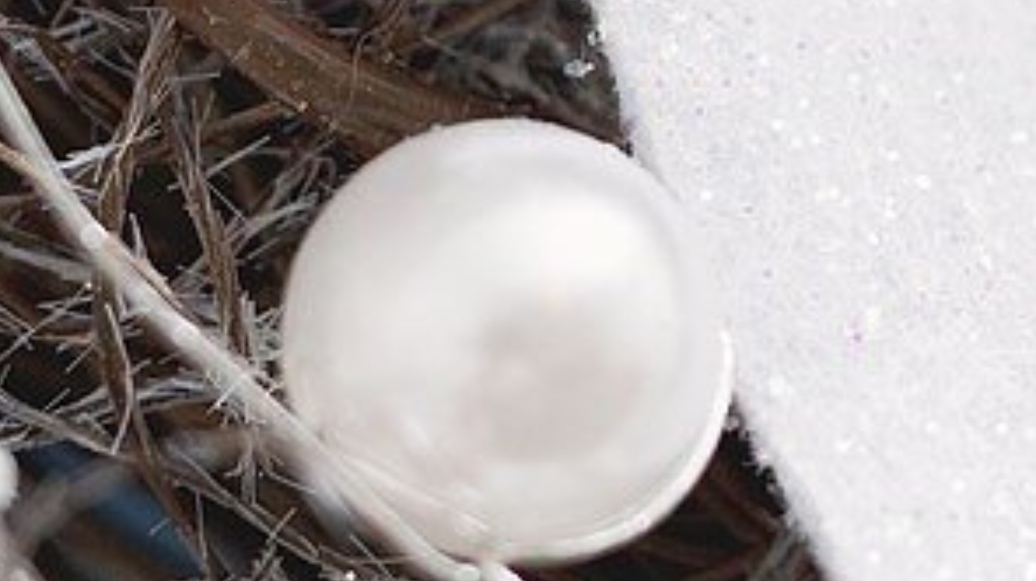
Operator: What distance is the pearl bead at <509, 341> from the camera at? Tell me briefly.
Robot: Somewhere near 15.7 centimetres.
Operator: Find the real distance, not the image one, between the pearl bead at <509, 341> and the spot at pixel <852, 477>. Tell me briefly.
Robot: Around 1.3 centimetres, point to point.
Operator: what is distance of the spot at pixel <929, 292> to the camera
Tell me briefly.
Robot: Approximately 17.0 centimetres.
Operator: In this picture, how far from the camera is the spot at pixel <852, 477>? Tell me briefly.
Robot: Looks like 16.6 centimetres.
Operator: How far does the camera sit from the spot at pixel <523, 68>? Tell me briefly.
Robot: The spot at pixel <523, 68> sits about 18.2 centimetres away.
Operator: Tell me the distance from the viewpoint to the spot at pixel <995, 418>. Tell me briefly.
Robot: I'd estimate 16.9 centimetres.
